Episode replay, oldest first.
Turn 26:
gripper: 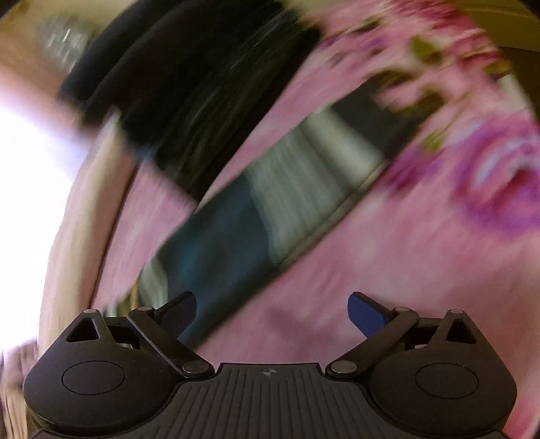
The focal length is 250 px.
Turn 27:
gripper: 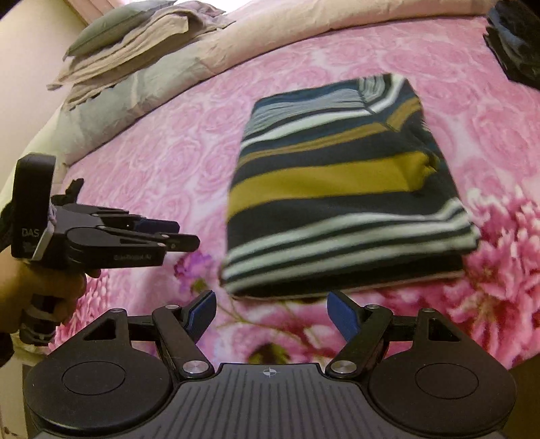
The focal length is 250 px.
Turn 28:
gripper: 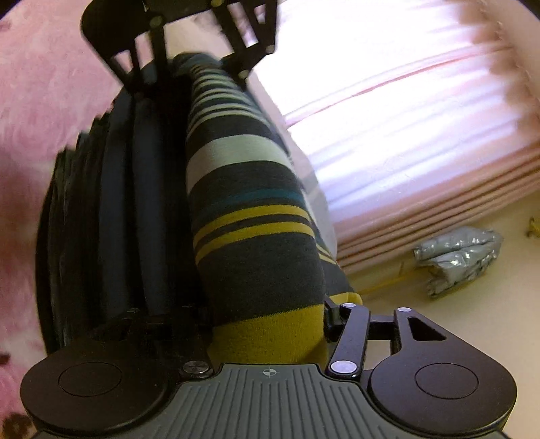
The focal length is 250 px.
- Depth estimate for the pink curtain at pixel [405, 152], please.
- 156.6 centimeters.
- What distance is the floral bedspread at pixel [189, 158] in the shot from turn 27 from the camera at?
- 42.7 centimeters.
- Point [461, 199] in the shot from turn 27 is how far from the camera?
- 20.6 centimeters.
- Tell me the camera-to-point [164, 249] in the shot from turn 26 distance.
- 28.2 centimeters.
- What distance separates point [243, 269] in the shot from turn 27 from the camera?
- 22.0 centimeters.
